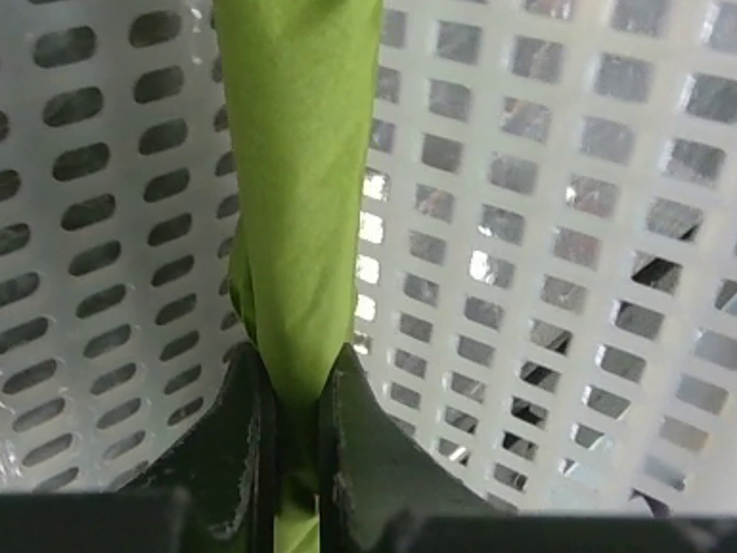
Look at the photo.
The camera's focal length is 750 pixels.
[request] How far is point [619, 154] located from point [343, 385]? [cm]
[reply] 5.9
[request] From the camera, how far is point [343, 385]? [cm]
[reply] 11.9
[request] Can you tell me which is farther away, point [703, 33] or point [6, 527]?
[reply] point [703, 33]
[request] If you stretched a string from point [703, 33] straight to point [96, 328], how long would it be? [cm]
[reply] 11.3
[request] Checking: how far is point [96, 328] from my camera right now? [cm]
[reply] 13.8
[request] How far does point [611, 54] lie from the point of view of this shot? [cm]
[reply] 12.1
